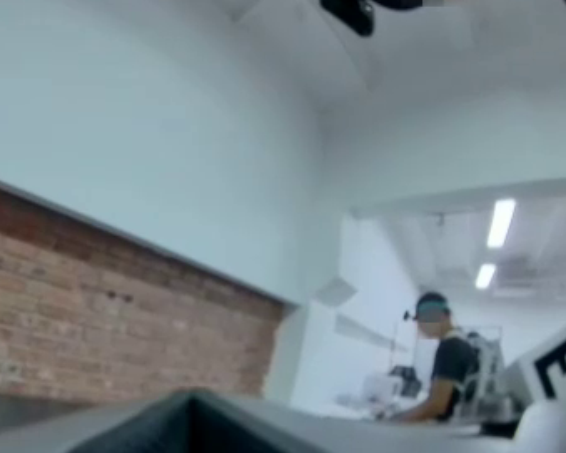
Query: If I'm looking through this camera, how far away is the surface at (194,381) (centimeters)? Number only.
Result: 97.5
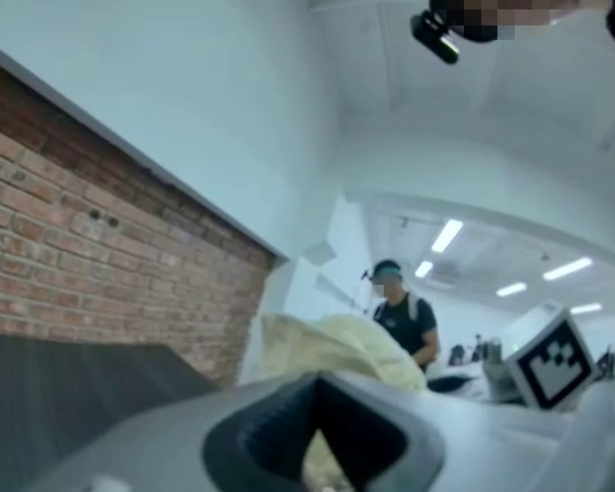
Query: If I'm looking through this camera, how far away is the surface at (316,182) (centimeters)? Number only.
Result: 157.7
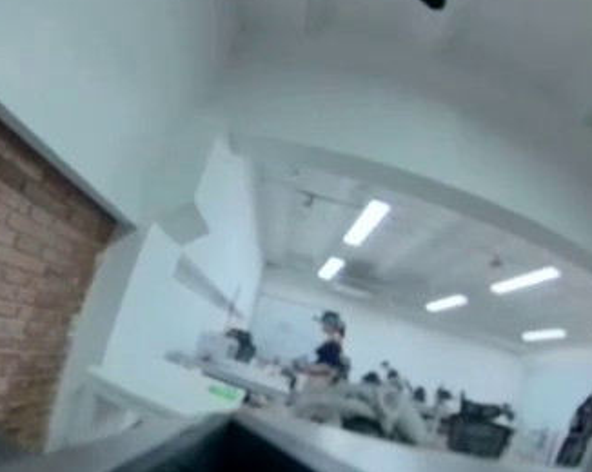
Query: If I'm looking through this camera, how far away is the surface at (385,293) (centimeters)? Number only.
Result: 571.8
